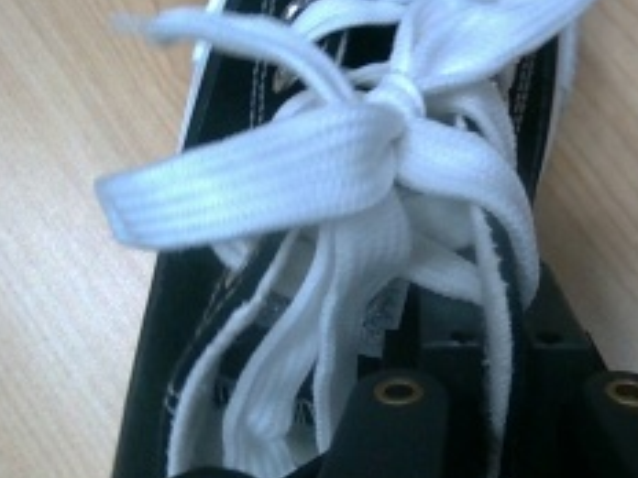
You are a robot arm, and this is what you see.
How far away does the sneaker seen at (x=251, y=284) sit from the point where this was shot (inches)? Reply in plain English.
3.7 inches, roughly.
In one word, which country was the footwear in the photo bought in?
Unknown
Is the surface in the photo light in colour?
Yes, the surface is a light wood colour.
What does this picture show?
A black shoe with white laces tied in a bow sits on a light wood-look surface, with dark gripper parts at the bottom edge.
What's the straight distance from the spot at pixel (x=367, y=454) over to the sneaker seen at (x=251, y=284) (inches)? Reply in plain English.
roughly 1.5 inches
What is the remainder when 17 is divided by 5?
The remainder is 2
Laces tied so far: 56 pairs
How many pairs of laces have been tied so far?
So far, 56 pairs of laces have been tied.
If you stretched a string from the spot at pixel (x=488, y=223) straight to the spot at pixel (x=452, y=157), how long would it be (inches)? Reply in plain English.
They're about 0.5 inches apart.
